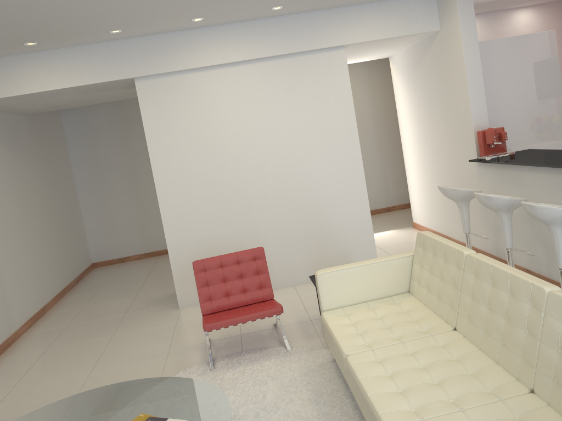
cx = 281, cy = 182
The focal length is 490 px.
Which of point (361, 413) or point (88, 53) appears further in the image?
point (88, 53)

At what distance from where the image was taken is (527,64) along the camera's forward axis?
566cm

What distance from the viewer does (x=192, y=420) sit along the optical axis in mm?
2637

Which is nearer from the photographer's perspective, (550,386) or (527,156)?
(550,386)

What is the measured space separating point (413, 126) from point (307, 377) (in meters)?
4.54

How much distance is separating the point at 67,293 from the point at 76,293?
0.56ft

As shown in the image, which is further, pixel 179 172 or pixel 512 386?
pixel 179 172

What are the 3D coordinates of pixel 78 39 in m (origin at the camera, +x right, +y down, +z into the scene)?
(-2.14, -1.50, 5.13)

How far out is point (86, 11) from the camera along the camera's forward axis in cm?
426

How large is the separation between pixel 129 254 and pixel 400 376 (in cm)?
733

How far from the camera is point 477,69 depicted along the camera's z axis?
542cm

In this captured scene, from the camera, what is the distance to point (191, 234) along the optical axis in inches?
227

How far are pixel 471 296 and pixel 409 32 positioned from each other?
3788 mm

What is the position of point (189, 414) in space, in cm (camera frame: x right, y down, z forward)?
(-51, 129, 270)

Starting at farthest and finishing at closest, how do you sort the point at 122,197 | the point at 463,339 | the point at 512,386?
the point at 122,197
the point at 463,339
the point at 512,386

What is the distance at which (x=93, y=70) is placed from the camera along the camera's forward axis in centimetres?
542

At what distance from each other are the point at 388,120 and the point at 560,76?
392cm

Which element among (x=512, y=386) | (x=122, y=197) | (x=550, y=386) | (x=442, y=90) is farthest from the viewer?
(x=122, y=197)

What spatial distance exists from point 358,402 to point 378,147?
7.07m

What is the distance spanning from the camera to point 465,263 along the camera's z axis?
3.04 m

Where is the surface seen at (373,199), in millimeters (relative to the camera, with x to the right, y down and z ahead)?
(1816, 342, 9542)

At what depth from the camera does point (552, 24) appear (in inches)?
305

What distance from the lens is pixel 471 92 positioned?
5432mm
